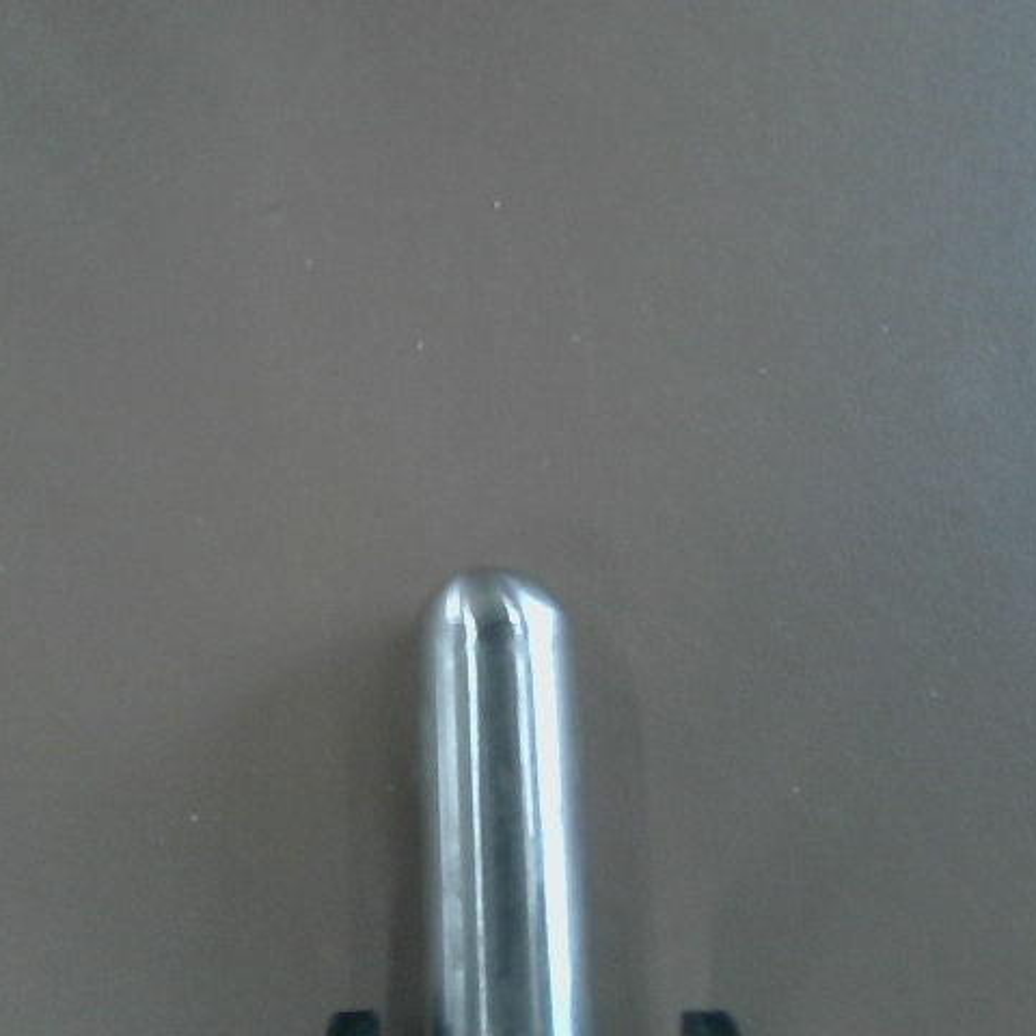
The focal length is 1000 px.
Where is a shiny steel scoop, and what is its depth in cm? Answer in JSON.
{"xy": [499, 767], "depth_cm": 14.4}
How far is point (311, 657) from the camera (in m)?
0.17
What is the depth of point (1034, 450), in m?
0.17
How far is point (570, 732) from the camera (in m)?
0.15
